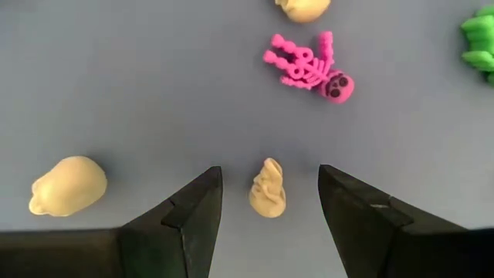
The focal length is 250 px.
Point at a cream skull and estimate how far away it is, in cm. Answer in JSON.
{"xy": [68, 185], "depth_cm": 9.1}
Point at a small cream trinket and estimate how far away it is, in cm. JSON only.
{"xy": [268, 189], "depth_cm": 10.2}
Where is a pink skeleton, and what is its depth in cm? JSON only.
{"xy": [309, 69], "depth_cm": 8.8}
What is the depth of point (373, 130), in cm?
10.7
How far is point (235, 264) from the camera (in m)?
0.127
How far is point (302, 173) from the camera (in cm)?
11.2
